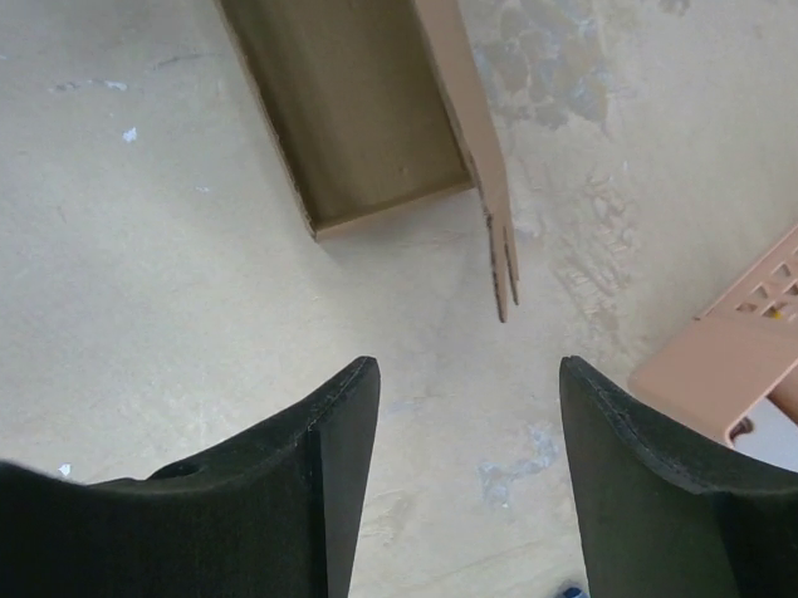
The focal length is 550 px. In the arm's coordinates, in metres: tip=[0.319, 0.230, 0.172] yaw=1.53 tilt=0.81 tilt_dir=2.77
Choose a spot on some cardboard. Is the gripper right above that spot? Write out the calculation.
Cardboard: at (365, 81)
Going straight down, the gripper lands at: (379, 300)
Error right in the picture ≈ -0.005 m
Error up in the picture ≈ 0.113 m
Picture right, in the arm's axes = (cos(yaw), sin(yaw)) = (cos(1.53), sin(1.53)) = (0.041, 0.999)
Picture up, in the arm's axes = (-sin(yaw), cos(yaw)) = (-0.999, 0.041)
Move = error right × picture right + error up × picture up = -0.005 × (0.041, 0.999) + 0.113 × (-0.999, 0.041) = (-0.113, 0.000) m
Target = tip + move = (0.319, 0.230) + (-0.113, 0.000) = (0.206, 0.230) m
Distance to move = √((-0.113)² + 0.000²) = 0.113 m
Lined up (within 0.02 m)? 0.113 ≥ 0.02, so no
